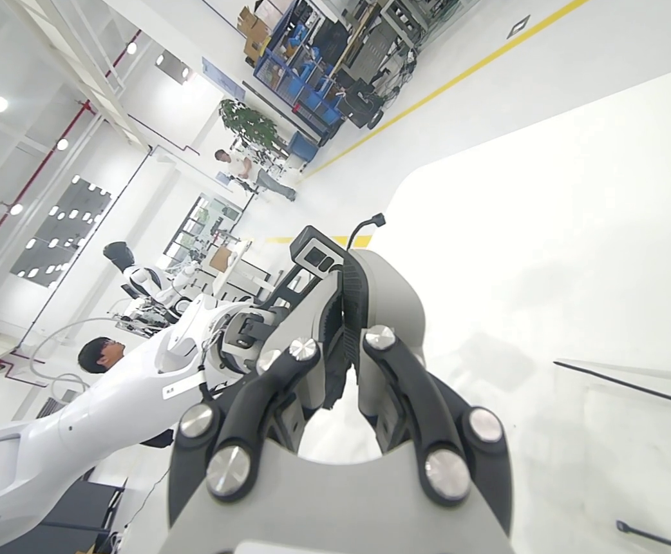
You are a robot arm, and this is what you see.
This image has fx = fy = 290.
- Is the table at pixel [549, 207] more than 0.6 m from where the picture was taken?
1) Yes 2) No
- 2
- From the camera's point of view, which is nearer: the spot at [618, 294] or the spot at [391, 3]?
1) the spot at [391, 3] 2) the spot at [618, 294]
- 2
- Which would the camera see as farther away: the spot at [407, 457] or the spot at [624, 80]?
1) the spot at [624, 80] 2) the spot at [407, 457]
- 1
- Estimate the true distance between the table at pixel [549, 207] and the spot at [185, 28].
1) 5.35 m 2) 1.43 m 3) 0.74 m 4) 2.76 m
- 1
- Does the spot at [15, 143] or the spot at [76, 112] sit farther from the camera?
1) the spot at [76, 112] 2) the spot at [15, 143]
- 1
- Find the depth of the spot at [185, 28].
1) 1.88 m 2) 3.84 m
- 2
